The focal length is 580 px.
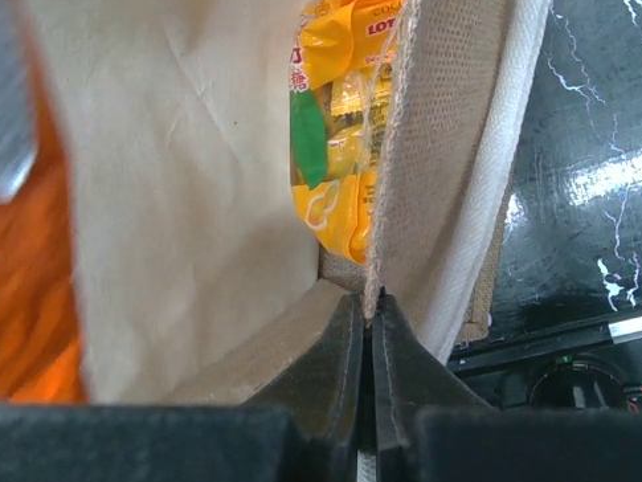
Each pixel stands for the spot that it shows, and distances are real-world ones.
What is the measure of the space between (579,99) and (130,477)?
35.1 cm

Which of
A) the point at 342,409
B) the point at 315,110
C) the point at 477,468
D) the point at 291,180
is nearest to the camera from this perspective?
the point at 477,468

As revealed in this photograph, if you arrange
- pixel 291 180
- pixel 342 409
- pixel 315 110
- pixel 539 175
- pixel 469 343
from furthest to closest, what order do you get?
pixel 469 343, pixel 539 175, pixel 291 180, pixel 315 110, pixel 342 409

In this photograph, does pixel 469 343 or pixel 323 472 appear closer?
pixel 323 472

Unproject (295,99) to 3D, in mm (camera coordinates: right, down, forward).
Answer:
(-11, -67, 276)

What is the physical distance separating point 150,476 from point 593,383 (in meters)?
0.35

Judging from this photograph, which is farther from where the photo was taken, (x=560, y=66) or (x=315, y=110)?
(x=560, y=66)

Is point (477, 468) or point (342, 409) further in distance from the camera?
point (342, 409)

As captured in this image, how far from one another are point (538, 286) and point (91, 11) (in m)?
0.30

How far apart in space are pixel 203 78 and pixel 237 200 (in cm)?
7.2

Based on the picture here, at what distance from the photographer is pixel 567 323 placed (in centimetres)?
36.9

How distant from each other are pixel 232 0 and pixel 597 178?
23.4cm

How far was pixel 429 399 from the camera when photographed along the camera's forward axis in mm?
81

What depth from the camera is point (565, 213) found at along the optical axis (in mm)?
349

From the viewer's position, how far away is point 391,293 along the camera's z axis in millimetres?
144

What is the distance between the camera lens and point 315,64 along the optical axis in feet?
0.85

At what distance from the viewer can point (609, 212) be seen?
0.34 m

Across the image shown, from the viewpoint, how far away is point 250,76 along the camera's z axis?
31.8cm

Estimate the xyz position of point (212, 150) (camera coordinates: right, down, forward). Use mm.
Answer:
(-56, -48, 310)

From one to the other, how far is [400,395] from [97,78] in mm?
216

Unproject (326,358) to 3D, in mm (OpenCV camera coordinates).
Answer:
(1, 20, 99)

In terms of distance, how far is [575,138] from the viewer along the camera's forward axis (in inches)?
13.17

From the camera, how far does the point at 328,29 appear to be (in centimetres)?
24.8
